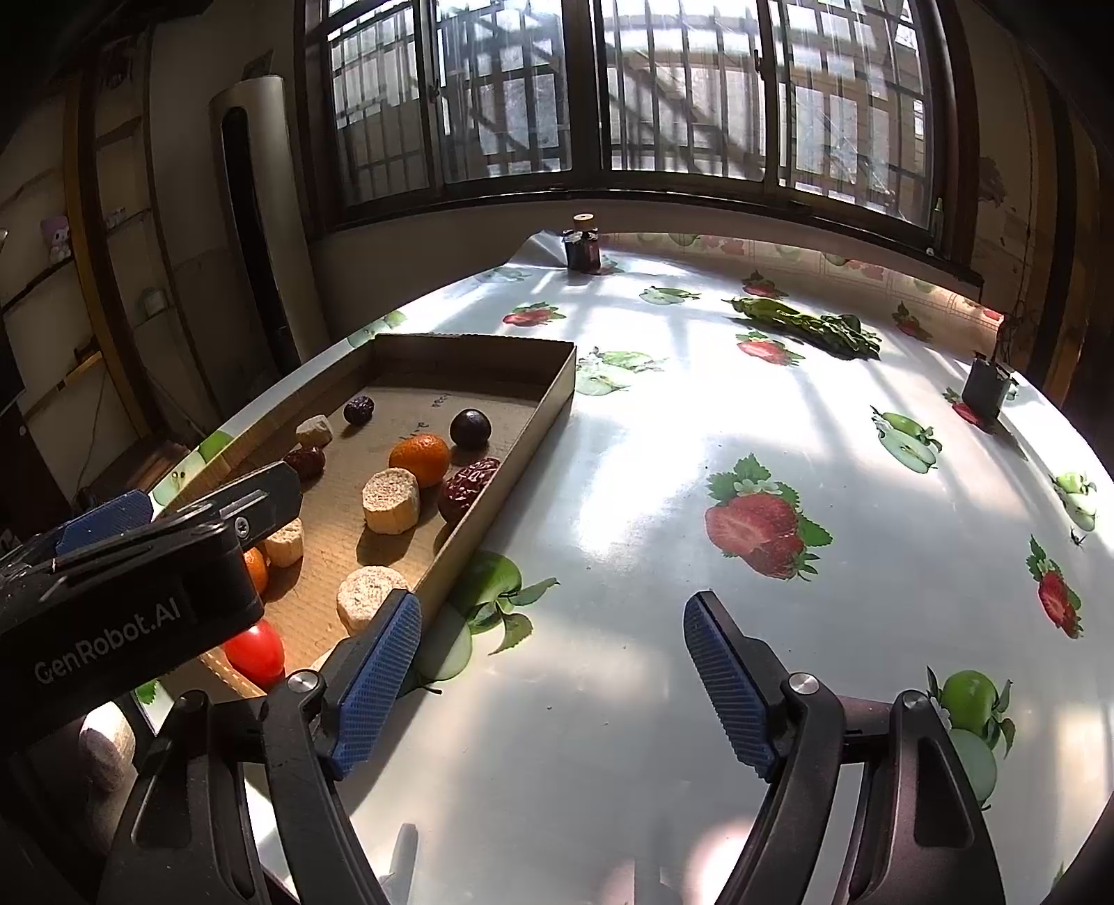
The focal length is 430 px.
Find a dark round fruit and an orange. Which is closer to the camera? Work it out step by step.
Dark round fruit: pixel (470, 429), depth: about 26.3 cm
Orange: pixel (423, 454), depth: about 22.5 cm
Compare the depths: 22.5 < 26.3
Answer: orange
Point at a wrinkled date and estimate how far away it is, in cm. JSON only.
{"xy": [461, 488], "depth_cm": 20.7}
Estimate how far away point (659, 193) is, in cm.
105.2
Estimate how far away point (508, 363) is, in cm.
33.4
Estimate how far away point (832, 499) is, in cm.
21.8
